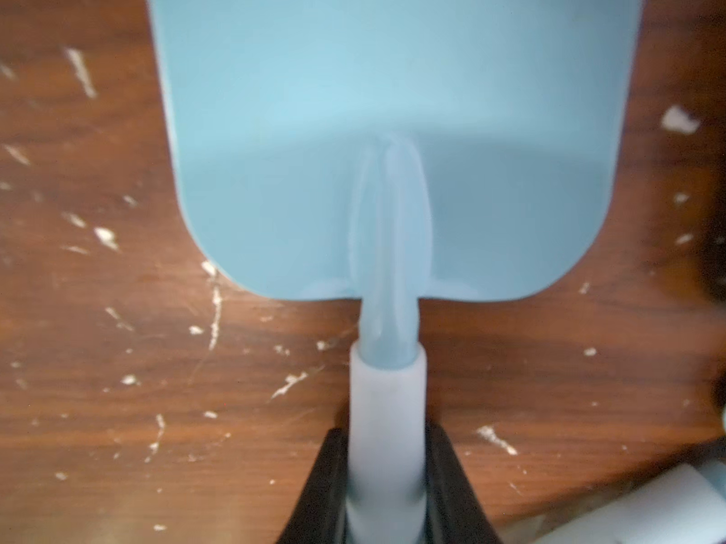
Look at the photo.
- relative depth the surface at column 139, row 296 wrt the surface at column 130, row 34 (cm): 2.3
- est. distance the surface at column 584, row 274 to the surface at column 9, row 368 (cm): 17.6
- the surface at column 584, row 274 camera range (cm): 7.8
- d(the surface at column 130, row 34, the surface at column 687, row 465) (cm): 18.8
- closer to camera (the surface at column 569, row 135 vs the surface at column 687, row 465): surface at column 569, row 135
- the surface at column 9, row 368 depth (from camera) (cm): 10.1
- the surface at column 569, row 135–the surface at column 299, row 441 distance (cm): 11.1
- lens-to-surface at column 299, row 441 distance (cm): 10.5
